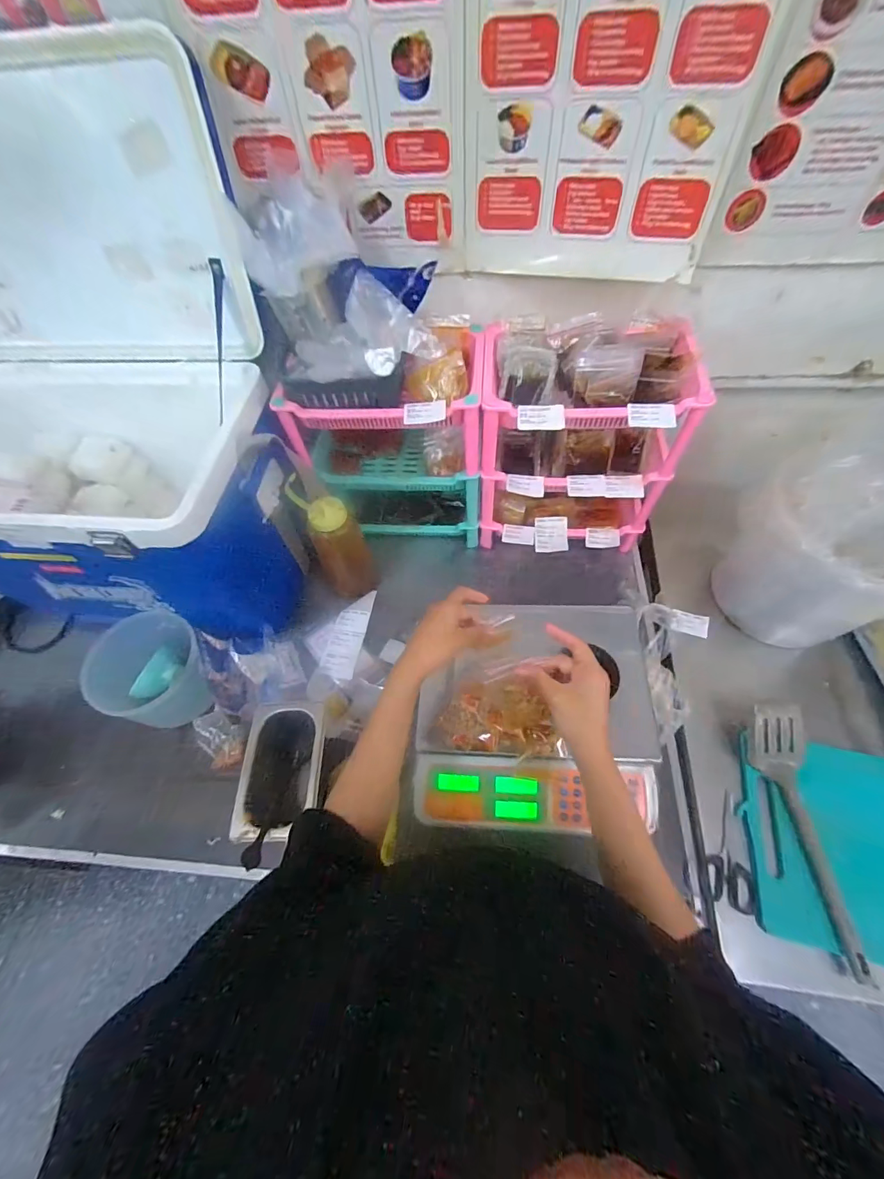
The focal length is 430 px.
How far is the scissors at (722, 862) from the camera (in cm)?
57.8
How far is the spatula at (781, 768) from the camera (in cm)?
57.2
